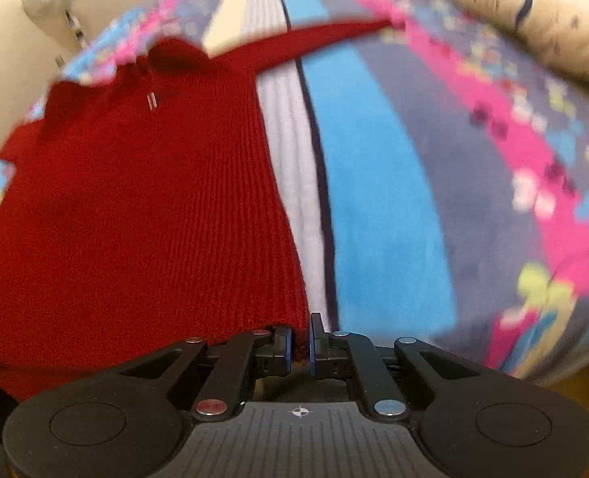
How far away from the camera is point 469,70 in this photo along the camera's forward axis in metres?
0.414

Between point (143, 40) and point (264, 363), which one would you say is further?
point (143, 40)

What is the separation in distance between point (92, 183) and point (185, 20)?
71.7 centimetres

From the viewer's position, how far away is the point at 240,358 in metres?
0.079

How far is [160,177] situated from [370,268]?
23.4cm

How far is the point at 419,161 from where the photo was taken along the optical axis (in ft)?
0.963

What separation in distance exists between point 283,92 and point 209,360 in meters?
0.374

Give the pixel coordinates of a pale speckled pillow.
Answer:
(547, 22)

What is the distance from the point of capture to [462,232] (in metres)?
0.250

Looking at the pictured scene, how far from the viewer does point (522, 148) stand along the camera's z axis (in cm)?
29.9

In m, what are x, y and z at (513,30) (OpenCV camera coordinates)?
(0.591, -0.578, 0.511)

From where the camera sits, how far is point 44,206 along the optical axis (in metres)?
0.303

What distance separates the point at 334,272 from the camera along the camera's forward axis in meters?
0.244

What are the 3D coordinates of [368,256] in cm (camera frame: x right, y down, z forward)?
(6.2, 1.4, 24.8)

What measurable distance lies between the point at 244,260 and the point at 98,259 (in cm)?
14.5

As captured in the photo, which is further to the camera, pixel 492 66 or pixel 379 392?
pixel 492 66

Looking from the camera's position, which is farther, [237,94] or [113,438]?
[237,94]

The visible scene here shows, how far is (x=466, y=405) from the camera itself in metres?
0.051
